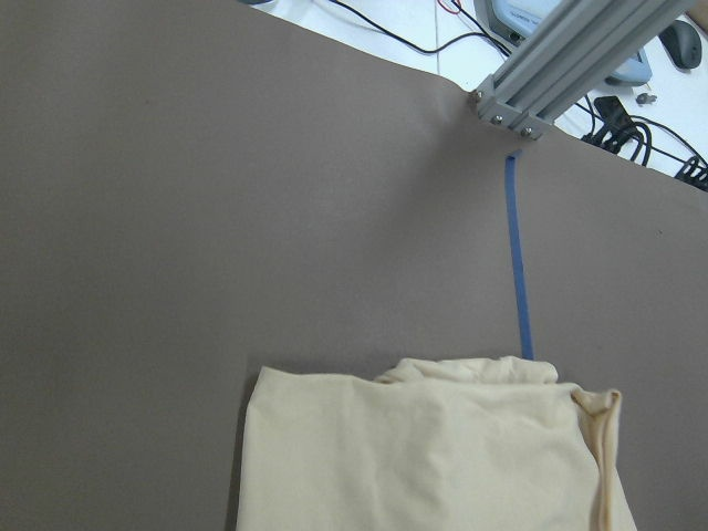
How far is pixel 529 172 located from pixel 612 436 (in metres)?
0.222

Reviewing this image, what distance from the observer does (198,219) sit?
0.971 ft

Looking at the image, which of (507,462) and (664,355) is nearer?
(507,462)

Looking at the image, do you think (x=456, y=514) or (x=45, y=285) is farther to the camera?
(x=456, y=514)

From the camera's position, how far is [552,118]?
440 millimetres

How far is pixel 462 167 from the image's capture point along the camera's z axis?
411 millimetres

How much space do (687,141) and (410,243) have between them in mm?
711

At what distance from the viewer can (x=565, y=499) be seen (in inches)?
12.50

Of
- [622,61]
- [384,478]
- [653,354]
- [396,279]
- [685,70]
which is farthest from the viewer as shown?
[685,70]

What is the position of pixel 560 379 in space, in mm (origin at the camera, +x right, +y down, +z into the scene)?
(147, 80, 369)

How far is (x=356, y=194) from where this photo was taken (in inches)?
13.92

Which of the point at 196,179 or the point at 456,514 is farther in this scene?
the point at 196,179

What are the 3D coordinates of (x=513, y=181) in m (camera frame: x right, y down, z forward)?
(0.133, -0.073, 0.431)

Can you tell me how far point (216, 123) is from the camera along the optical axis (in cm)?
32.8

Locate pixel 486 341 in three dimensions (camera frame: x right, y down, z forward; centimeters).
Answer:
(9.0, 5.0, 35.3)

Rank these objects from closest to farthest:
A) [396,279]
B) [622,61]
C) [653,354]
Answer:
1. [396,279]
2. [622,61]
3. [653,354]

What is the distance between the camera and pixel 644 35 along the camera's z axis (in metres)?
0.362

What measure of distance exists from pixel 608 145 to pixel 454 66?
8.28 inches

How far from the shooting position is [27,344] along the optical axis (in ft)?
0.769

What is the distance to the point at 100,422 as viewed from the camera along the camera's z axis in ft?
0.771

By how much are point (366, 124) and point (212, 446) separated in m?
0.248

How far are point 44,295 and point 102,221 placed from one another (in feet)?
0.159

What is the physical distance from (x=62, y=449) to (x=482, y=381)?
0.235 m
